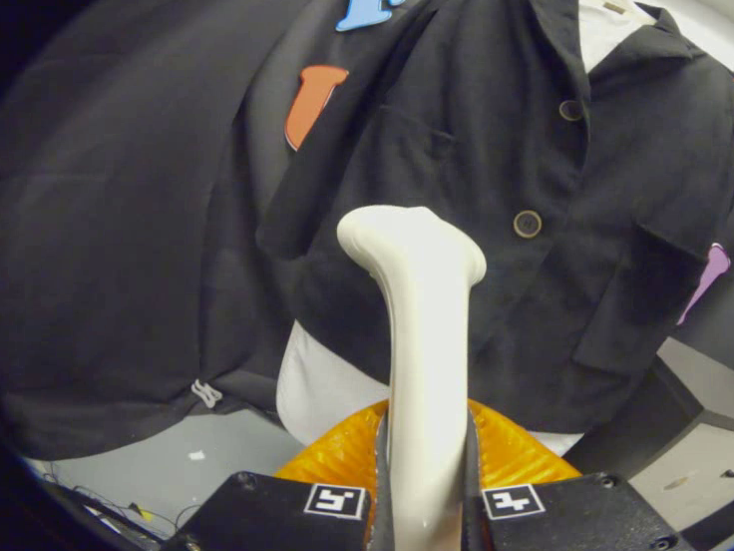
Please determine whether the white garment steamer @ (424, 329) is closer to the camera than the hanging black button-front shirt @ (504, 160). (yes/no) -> yes
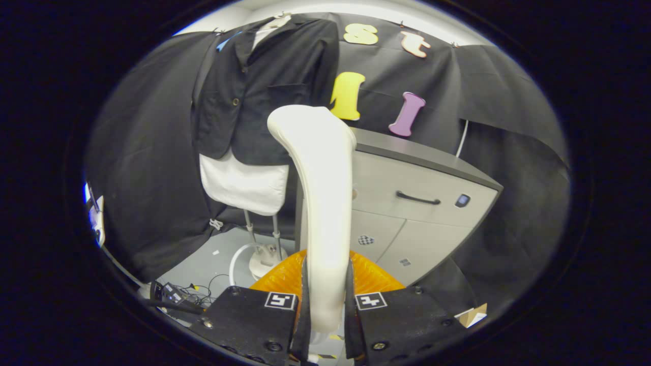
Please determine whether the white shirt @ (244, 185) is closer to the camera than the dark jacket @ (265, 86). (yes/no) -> no
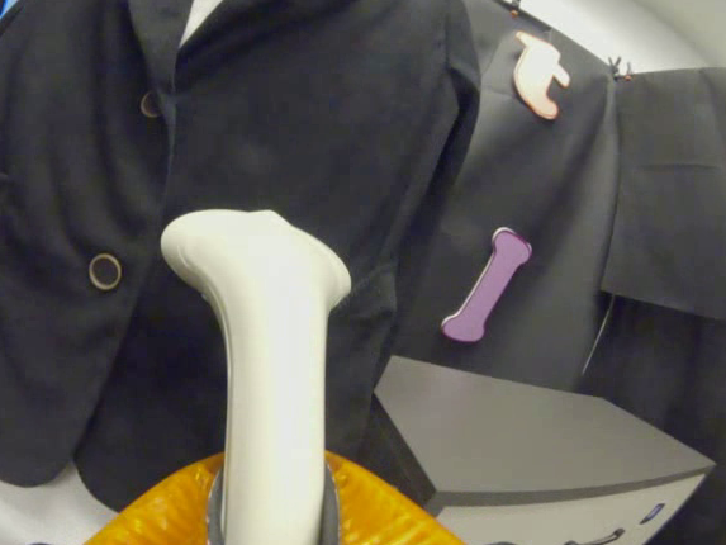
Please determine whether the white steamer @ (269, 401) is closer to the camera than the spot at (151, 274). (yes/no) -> yes
